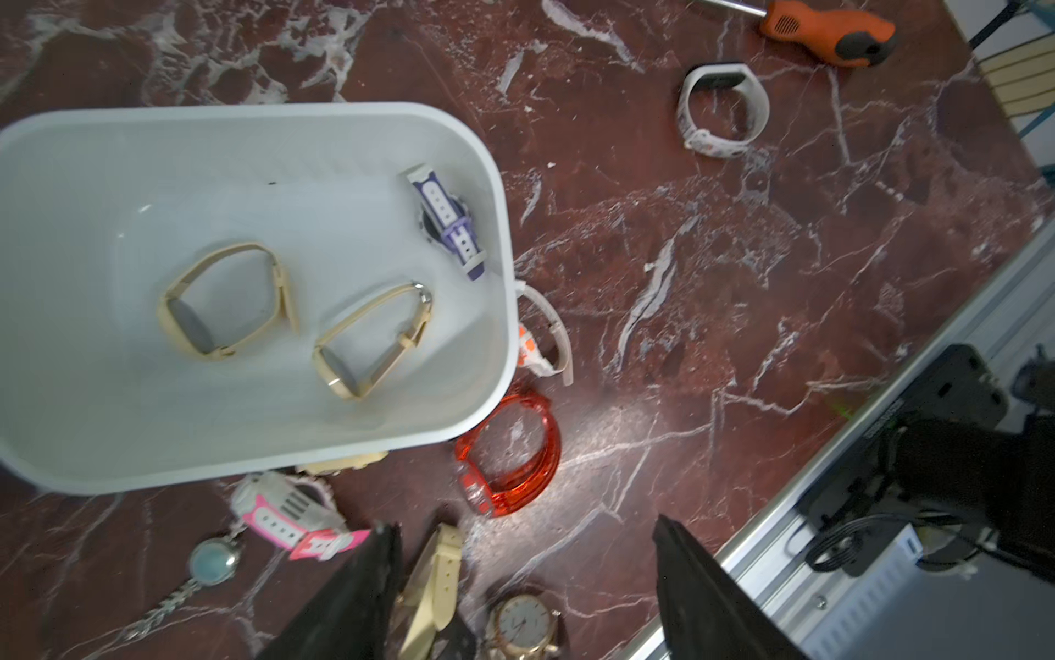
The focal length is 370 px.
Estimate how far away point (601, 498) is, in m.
0.271
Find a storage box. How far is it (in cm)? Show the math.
Location: (229, 112)
Edges: (275, 105), (288, 467)
Span in pixels = sqrt((288 - 275)^2 + (467 - 105)^2) = 362 px
Actual span: about 16.8 cm
Depth = focal length * actual span / span in pixels = 370 * 16.8 / 362 = 17.2 cm
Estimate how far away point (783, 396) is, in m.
0.294
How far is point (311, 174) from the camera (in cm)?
23.2
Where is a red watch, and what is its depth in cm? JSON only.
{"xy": [509, 451], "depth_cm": 26.2}
